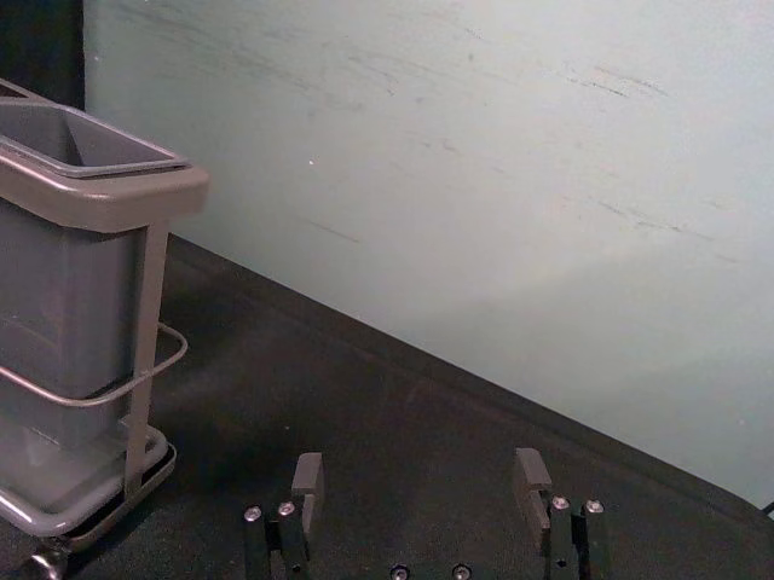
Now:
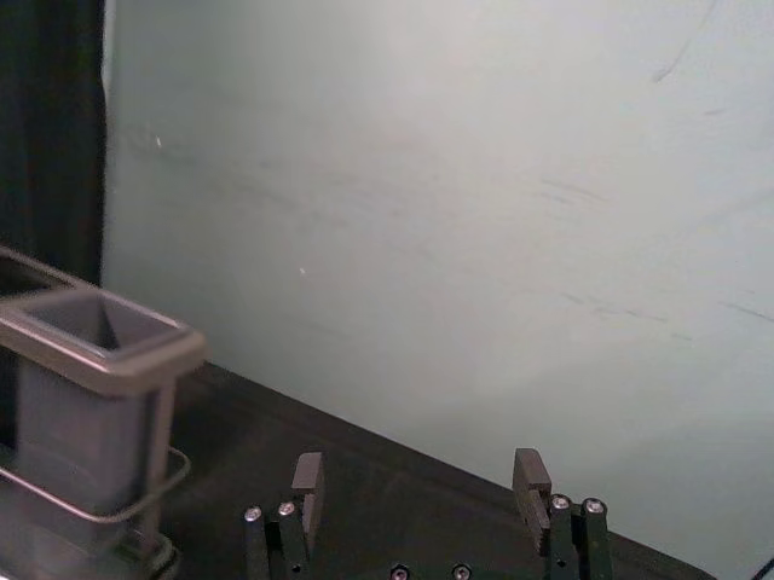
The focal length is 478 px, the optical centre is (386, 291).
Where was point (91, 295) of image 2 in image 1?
[49, 107]
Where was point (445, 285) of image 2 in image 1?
[470, 187]
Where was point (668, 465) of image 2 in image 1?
[685, 392]
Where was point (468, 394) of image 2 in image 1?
[483, 308]
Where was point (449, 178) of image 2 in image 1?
[487, 59]
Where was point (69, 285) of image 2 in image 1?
[21, 96]
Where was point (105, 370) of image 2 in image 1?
[64, 188]
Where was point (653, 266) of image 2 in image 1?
[709, 177]
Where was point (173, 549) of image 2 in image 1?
[167, 444]
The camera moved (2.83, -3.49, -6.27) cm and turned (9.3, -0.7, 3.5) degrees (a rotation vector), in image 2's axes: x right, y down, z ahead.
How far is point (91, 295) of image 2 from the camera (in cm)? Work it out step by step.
Match in image 1: (49, 107)
Lens distortion: small
Without the rotation = (49, 107) rotated by (-9.3, 0.7, -3.5) degrees = (64, 212)
Disparity in y = 212 - 295 = -83 px
Pixels from centre = 212 - 291 = -79 px
Depth = (focal length * move down - pixels from centre * move ahead) / disparity = (478 * (-3.49) - (-79) * (-6.27)) / (-83) = (-1668.22 - 495.33) / (-83) = -2163.55 / (-83) = 26.1 cm
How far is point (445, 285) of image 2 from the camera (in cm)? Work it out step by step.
Match in image 1: (470, 187)
Lens distortion: small
Without the rotation = (470, 187) rotated by (-9.3, 0.7, -3.5) degrees = (470, 261)
Disparity in x = 470 - 445 = 25 px
Pixels from centre = 470 - 386 = 84 px
Depth = (focal length * move right - pixels from centre * move ahead) / disparity = (478 * 2.83 - 84 * (-6.27)) / 25 = (1352.74 - (-526.68)) / 25 = 1879.42 / 25 = 75.2 cm
